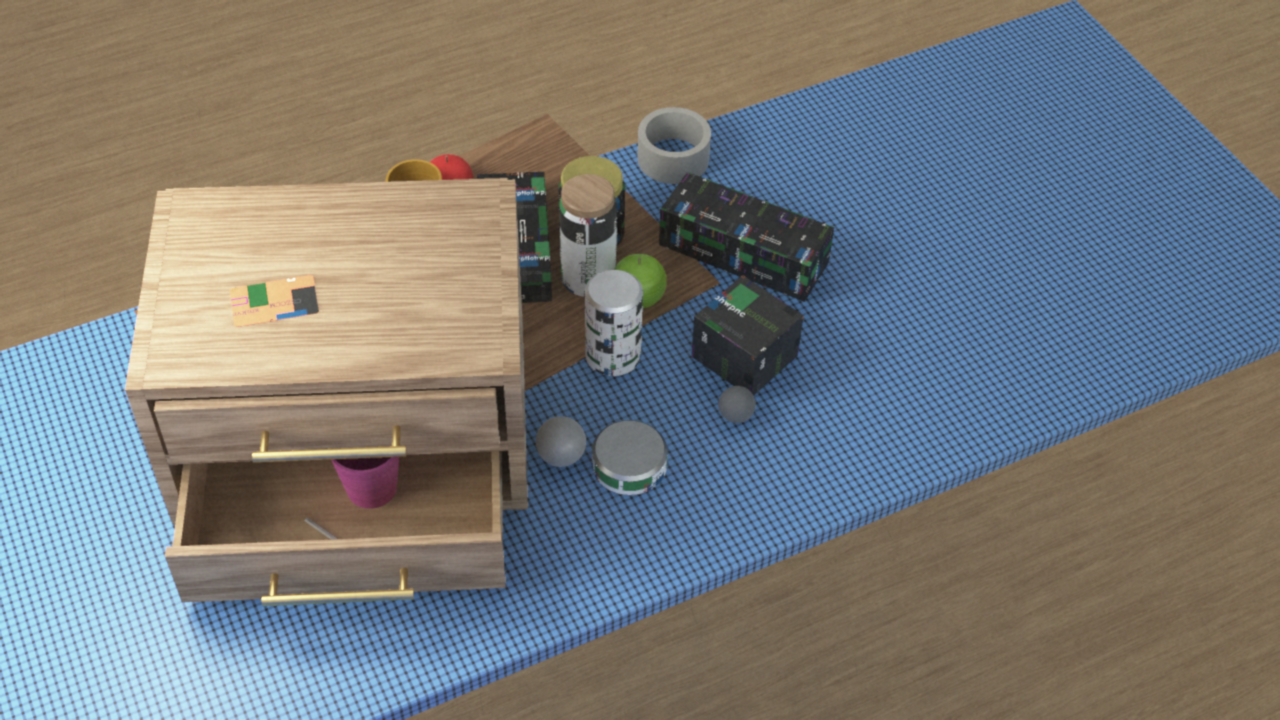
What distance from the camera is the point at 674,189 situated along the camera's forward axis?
2.086m

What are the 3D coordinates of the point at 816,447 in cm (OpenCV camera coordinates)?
(20.3, 10.1, 192.0)

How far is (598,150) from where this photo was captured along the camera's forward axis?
3.539m

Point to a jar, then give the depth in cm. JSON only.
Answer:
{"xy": [587, 230], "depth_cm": 195.8}

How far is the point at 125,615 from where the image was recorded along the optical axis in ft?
5.784

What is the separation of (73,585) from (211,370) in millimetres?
313

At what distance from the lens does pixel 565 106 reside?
362.4cm

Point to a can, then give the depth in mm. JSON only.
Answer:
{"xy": [629, 457], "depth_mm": 1863}

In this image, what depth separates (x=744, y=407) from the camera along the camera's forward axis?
6.268 feet

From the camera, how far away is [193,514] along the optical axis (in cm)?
177.7

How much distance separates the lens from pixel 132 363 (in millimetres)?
1671

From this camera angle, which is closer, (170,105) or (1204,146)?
(1204,146)

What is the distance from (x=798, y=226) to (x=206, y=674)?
0.869 m

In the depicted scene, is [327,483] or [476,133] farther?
[476,133]

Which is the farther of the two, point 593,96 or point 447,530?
point 593,96

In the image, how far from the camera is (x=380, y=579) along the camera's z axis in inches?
68.55

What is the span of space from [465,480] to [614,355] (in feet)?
0.763

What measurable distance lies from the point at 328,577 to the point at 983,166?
3.405ft

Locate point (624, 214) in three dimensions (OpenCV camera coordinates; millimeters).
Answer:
(-19, -182, 2088)
